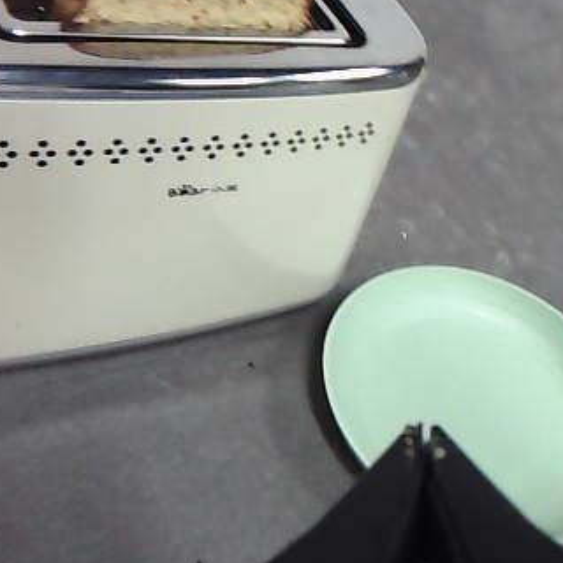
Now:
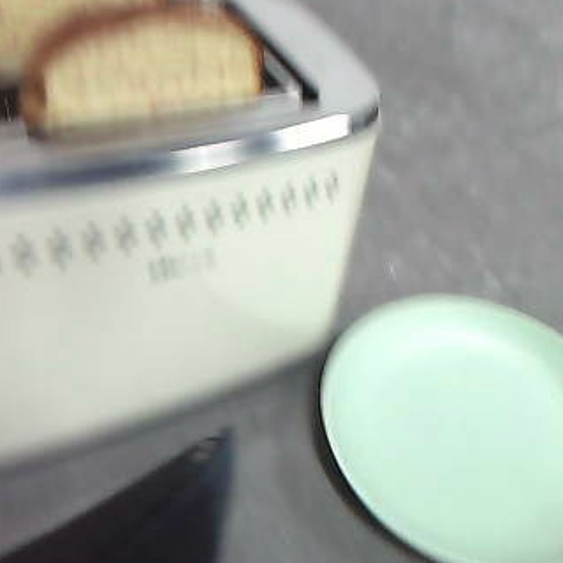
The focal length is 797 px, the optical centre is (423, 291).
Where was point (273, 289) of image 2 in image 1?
[290, 232]
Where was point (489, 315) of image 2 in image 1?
[499, 291]
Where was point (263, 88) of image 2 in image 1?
[309, 25]
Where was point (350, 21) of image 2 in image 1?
out of view
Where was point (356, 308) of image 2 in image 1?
[365, 266]
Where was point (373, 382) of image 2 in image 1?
[376, 342]
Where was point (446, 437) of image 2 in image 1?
[443, 405]
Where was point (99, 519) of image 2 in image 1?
on the gripper
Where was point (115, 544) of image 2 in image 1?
on the gripper
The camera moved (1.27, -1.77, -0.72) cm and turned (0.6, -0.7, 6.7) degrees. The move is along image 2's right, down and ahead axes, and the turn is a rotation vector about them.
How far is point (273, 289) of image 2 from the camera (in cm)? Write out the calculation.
In image 1: (290, 232)
Lens distortion: small
Corrected for the turn = (290, 232) rotated by (-0.6, 0.7, -6.7) degrees = (295, 256)
Shift in y = 256 - 289 = -33 px
Pixels from centre = 256 - 291 = -35 px
Depth = (focal length * move down - pixels from centre * move ahead) / shift = (797 * (-1.77) - (-35) * (-0.72)) / (-33) = (-1410.69 - 25.2) / (-33) = -1435.89 / (-33) = 43.5 cm
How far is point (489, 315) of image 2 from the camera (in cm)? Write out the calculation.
In image 1: (499, 291)
Lens distortion: small
Corrected for the turn = (499, 291) rotated by (-0.6, 0.7, -6.7) degrees = (509, 290)
Shift in y = 290 - 315 = -25 px
Pixels from centre = 290 - 291 = -1 px
Depth = (focal length * move down - pixels from centre * move ahead) / shift = (797 * (-1.77) - (-1) * (-0.72)) / (-25) = (-1410.69 - 0.72) / (-25) = -1411.41 / (-25) = 56.5 cm
